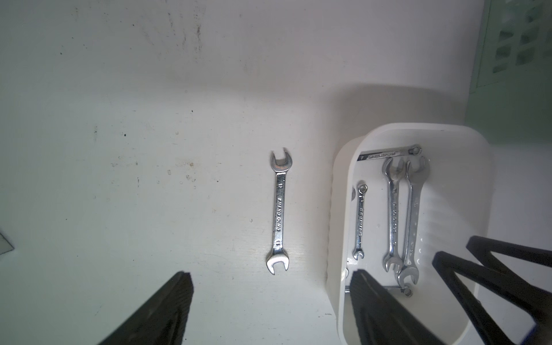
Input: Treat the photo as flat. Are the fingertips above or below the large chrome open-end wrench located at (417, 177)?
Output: below
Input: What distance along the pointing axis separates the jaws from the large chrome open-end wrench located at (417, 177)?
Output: around 6.6 inches
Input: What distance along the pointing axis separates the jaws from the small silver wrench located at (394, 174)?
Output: around 6.6 inches
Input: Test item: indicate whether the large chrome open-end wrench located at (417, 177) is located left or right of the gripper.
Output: right
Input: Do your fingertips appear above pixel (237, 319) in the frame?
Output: yes
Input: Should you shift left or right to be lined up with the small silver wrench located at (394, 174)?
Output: right
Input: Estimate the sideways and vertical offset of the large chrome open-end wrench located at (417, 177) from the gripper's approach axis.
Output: 7.7 inches to the right / 1.6 inches down
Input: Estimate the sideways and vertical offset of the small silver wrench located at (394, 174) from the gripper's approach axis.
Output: 6.4 inches to the right / 1.3 inches down
